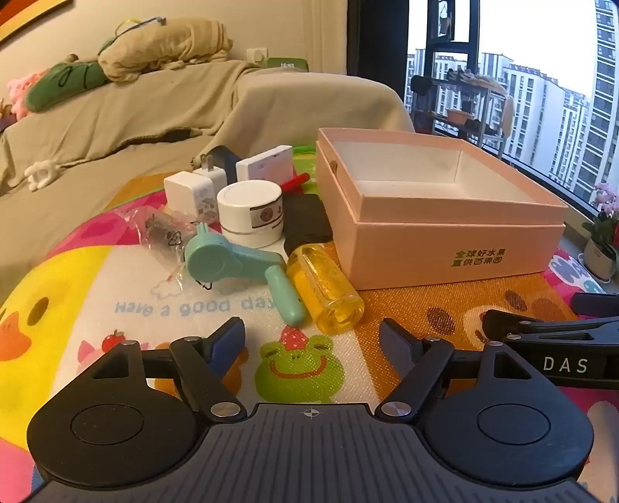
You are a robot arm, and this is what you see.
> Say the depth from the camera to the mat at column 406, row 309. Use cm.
Roughly 18.0 cm.
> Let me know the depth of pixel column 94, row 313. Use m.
Around 0.162 m.
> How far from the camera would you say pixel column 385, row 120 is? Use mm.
The camera is 435 mm from pixel column 385, row 120.
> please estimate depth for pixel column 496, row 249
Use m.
Maybe 0.188 m.
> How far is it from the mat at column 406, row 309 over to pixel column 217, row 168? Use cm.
Roughly 21.3 cm in a straight line.
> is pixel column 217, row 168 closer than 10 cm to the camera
no
